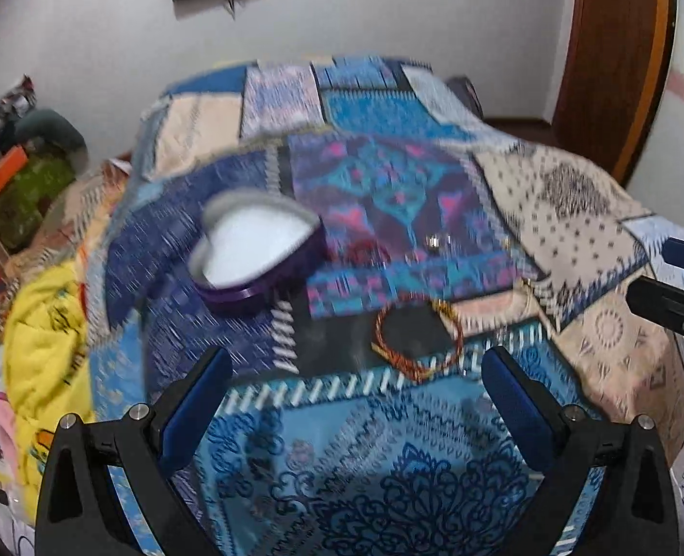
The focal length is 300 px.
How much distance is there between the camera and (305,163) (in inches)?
10.97

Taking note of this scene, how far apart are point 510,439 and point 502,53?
1968 mm

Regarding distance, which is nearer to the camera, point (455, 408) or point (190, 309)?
point (455, 408)

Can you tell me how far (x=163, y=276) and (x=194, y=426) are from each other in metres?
0.175

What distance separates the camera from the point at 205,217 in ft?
0.699

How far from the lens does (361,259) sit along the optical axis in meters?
0.226

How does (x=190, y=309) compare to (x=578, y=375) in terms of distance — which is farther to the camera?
(x=190, y=309)

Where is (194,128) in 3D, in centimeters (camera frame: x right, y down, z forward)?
(-29.8, -29.1, 48.5)

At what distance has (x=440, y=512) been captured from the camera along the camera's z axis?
10.6 centimetres

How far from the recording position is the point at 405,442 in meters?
0.135

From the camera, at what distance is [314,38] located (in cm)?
104.3

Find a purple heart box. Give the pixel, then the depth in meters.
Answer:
(257, 257), 0.201 meters

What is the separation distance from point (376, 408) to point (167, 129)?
0.594 metres

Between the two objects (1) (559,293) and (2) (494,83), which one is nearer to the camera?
(1) (559,293)

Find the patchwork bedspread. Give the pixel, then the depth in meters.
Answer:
(394, 494), 0.117 meters

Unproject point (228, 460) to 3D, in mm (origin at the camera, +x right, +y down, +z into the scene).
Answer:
(-63, 101, 133)

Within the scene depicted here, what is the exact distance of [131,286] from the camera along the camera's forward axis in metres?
0.215

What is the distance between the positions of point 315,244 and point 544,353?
0.182 meters

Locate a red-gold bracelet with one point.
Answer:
(417, 330)

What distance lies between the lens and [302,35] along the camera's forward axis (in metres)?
1.019
